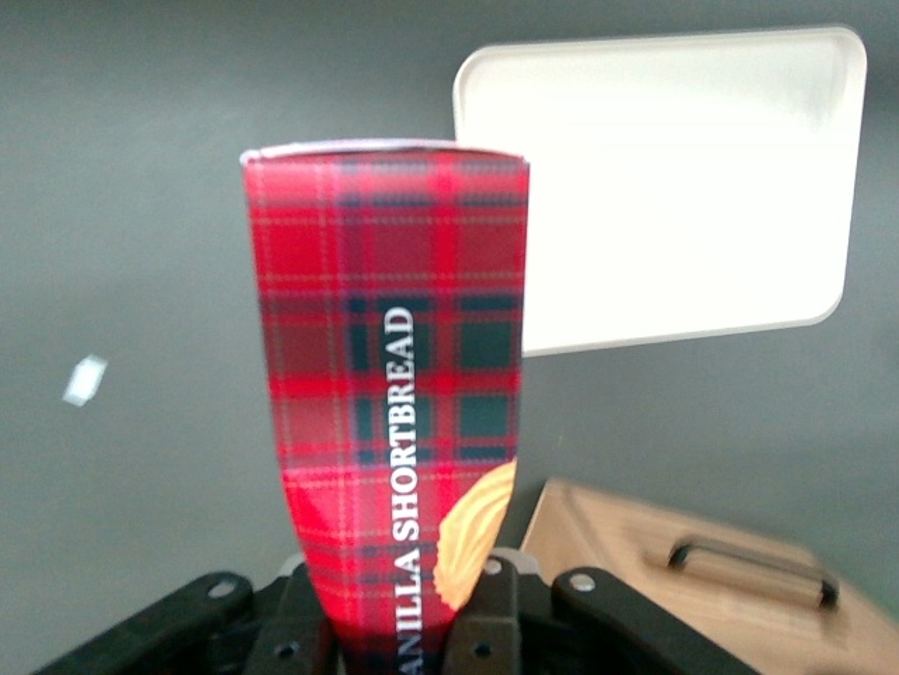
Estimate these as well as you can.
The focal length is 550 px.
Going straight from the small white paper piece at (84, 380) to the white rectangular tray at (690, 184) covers 0.581m.
